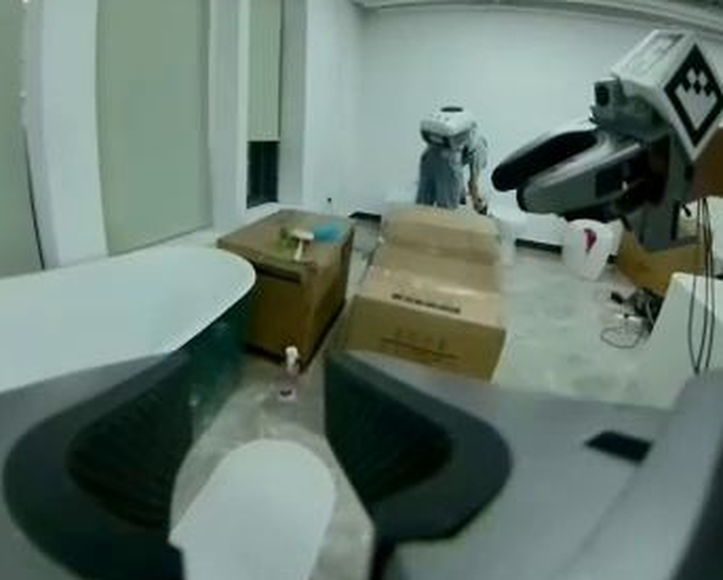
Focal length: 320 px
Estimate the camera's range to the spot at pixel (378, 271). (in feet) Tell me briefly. Roughly 4.5 feet.
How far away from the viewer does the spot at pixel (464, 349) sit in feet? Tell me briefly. I'd estimate 3.8 feet.
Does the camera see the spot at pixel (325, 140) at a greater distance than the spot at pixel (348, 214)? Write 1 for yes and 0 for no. 0
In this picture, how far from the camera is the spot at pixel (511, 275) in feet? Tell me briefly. Around 9.1 feet.
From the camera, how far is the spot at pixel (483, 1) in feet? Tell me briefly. Maybe 8.0 feet.
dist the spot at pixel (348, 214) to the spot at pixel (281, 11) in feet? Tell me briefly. The distance is about 7.5 feet.
